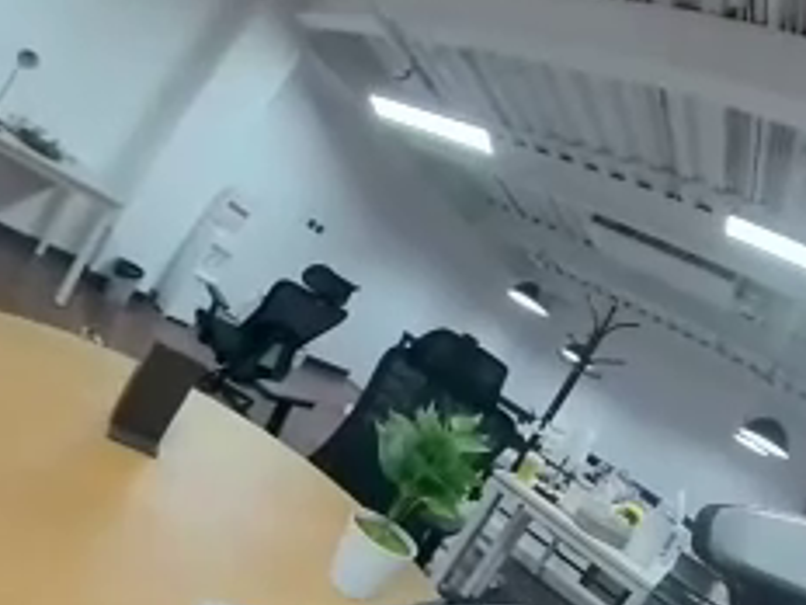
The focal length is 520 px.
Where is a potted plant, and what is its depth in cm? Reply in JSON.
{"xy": [436, 457], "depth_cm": 70.8}
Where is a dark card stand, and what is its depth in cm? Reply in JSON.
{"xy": [165, 377], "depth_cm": 71.2}
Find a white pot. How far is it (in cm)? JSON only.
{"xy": [366, 568], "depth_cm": 69.0}
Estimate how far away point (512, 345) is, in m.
5.313
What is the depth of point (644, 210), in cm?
411.3
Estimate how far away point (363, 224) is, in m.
5.753
